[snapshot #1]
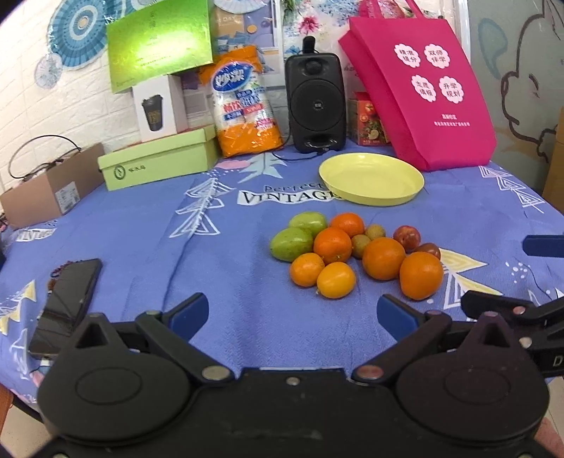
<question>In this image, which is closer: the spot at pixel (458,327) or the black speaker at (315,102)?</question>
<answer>the spot at pixel (458,327)</answer>
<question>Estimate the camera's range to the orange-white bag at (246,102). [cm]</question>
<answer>54.5 centimetres</answer>
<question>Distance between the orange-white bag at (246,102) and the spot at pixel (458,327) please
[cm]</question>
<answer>59.5 centimetres</answer>
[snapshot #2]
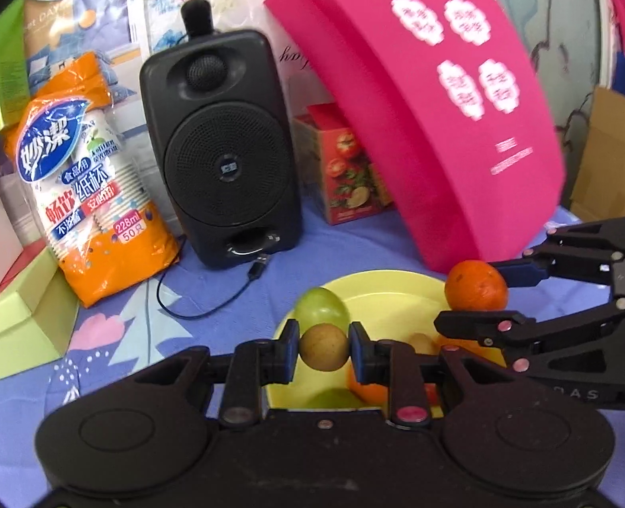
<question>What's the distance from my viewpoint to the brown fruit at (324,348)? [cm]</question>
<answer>12.9 centimetres</answer>
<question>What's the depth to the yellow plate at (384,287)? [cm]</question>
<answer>26.0 centimetres</answer>
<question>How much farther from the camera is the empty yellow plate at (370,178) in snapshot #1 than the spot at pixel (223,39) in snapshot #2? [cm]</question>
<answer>25.7 centimetres</answer>
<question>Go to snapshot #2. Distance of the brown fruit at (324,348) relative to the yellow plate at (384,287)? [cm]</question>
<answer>14.4 centimetres</answer>
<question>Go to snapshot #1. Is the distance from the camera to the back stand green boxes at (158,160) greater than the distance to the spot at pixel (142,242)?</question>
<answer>yes</answer>
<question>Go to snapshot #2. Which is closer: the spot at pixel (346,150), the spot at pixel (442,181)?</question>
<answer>the spot at pixel (442,181)</answer>
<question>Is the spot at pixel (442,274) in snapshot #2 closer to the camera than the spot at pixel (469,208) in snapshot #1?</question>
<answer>yes</answer>
